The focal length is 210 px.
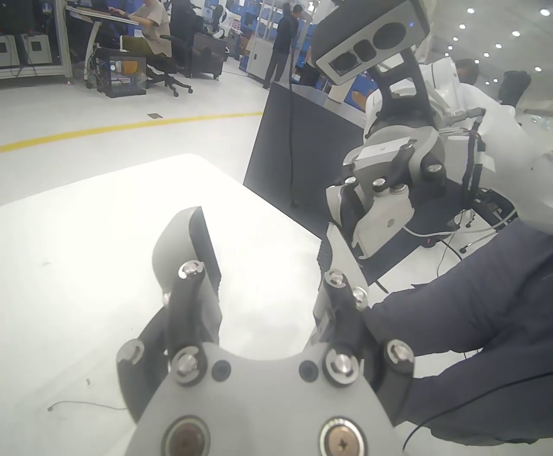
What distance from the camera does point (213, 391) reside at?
0.06 m

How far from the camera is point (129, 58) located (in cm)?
218.1

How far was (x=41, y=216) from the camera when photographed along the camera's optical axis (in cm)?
36.4

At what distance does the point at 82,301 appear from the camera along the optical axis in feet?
0.98

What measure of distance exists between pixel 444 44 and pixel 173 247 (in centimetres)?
792.3

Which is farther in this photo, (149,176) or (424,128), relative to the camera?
(149,176)

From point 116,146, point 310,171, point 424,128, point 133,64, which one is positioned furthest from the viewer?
point 133,64

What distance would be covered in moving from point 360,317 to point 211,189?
1.856 feet

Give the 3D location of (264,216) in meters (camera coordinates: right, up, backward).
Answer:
(-0.011, 0.034, -0.576)

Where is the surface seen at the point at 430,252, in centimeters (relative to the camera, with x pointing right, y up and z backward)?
(177.6, -26.1, -220.6)

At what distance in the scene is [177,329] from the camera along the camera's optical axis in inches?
2.71

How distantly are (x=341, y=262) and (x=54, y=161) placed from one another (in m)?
2.01

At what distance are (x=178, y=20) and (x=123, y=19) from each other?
1.11 metres

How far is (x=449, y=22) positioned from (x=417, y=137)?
7.80 m

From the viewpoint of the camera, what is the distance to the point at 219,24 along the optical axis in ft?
12.47

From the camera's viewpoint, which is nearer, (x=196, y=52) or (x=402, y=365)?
(x=402, y=365)

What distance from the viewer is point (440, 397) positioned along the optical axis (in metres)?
0.52

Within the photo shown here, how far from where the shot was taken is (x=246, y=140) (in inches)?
100.81

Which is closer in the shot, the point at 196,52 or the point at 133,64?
the point at 133,64

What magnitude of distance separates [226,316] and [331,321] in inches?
12.62

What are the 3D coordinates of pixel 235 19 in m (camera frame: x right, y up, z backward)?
(-0.796, 4.983, -4.608)

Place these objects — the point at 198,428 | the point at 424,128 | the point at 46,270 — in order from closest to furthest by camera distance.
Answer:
1. the point at 198,428
2. the point at 424,128
3. the point at 46,270

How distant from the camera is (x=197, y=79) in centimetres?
370.7
